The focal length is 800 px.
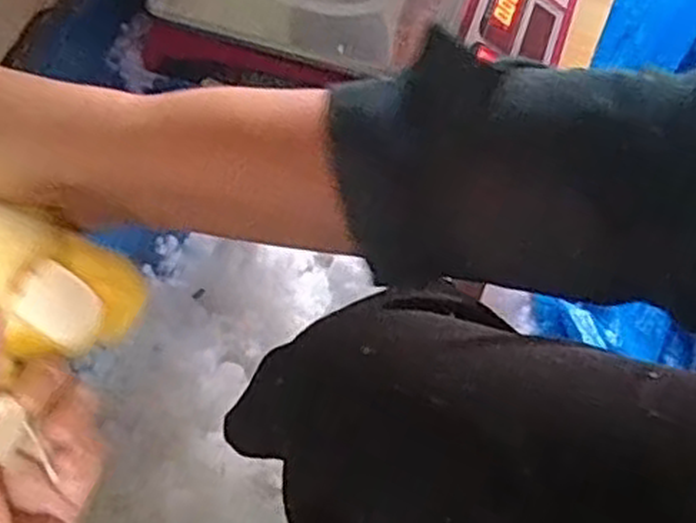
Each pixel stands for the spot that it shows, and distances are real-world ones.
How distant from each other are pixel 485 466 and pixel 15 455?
0.234 m

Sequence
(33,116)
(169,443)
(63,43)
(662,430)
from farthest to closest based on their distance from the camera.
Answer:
1. (169,443)
2. (63,43)
3. (662,430)
4. (33,116)

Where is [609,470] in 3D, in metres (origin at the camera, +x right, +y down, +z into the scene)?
(0.135, 0.107, 0.417)

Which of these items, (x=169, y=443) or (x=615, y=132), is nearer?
(x=615, y=132)

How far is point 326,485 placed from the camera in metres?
0.498

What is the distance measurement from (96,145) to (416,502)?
0.283m

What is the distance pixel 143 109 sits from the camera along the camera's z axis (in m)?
0.289

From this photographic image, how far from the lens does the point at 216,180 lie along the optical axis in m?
0.297

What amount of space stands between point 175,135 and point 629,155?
16.5cm

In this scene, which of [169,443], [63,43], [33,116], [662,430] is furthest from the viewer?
[169,443]

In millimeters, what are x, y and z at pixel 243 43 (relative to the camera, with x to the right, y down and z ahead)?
(-77, -161, 583)

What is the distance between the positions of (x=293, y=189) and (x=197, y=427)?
0.517m

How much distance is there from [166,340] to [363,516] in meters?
0.351

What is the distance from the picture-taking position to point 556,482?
41.4 centimetres

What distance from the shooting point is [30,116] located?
284mm

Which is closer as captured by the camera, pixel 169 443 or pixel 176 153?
pixel 176 153

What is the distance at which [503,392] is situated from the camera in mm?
448

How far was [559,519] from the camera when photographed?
1.326 feet

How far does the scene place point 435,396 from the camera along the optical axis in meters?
0.448

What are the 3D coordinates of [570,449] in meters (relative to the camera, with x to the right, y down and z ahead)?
(0.117, 0.098, 0.426)

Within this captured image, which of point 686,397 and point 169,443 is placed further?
point 169,443

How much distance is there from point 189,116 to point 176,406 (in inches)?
20.59

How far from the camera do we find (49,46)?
1.912ft
